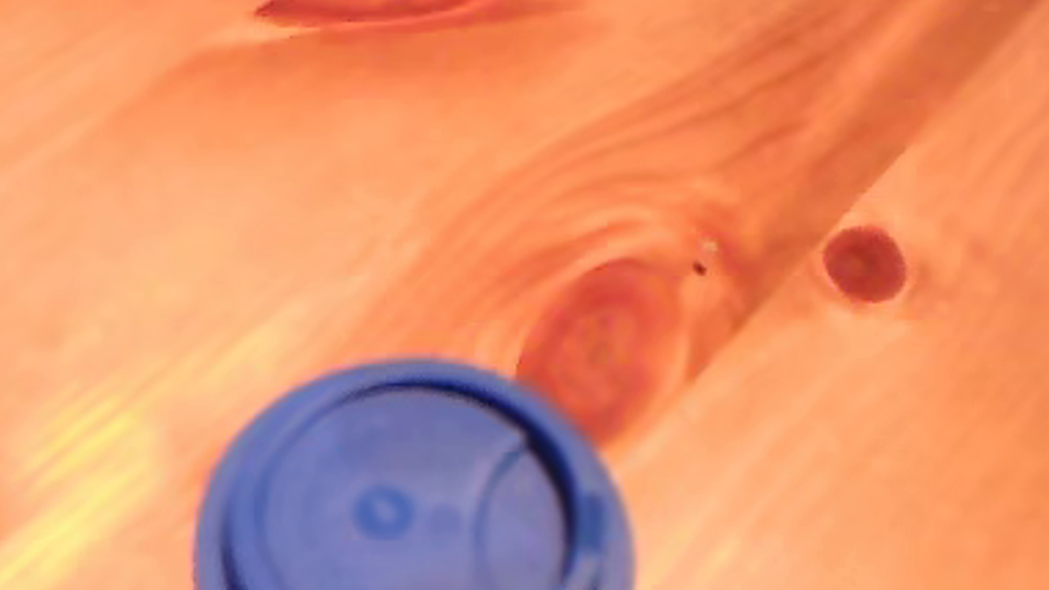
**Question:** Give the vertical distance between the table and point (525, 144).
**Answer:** 0.000 m

